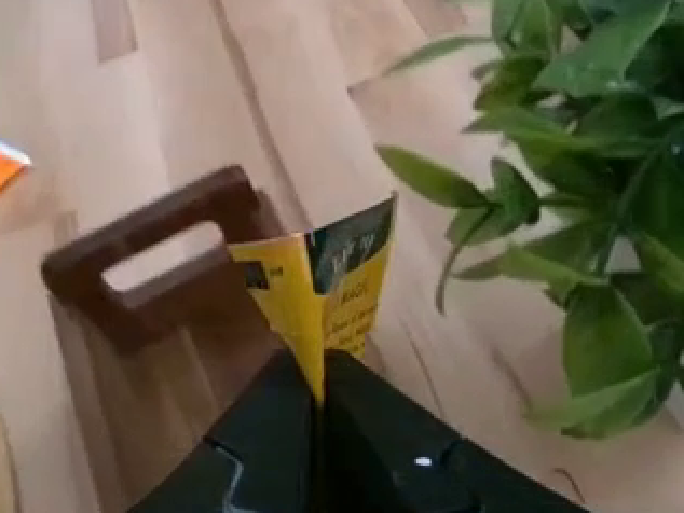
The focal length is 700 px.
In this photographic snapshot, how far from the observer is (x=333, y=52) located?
332mm

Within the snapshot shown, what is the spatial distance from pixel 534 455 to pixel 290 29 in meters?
0.235

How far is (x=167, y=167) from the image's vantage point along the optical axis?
308 mm

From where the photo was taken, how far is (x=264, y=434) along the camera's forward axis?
75 millimetres

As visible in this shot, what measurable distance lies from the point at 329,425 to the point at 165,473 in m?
0.146

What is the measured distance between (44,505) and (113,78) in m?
0.219

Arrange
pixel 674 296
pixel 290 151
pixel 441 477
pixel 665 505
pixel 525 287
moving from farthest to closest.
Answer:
pixel 290 151
pixel 525 287
pixel 665 505
pixel 674 296
pixel 441 477

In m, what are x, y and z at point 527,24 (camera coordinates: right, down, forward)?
(0.035, -0.044, 0.138)

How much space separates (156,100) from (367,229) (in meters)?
0.259

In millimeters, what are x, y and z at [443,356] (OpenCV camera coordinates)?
(33, 33, 236)

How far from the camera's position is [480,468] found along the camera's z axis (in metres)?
0.070

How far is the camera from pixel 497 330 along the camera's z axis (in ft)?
0.780

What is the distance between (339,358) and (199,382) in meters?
0.145

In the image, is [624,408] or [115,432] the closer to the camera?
[624,408]

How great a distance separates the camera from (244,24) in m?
0.357

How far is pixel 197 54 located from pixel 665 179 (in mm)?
270

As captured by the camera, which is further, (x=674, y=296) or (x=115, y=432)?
(x=115, y=432)

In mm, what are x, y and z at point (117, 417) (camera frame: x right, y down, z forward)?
(-69, 50, 208)

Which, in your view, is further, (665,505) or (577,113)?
(665,505)

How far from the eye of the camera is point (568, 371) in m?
0.128

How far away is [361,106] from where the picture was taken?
1.012 ft

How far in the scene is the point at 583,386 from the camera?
12.6 centimetres

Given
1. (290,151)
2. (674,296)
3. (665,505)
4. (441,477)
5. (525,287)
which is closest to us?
(441,477)
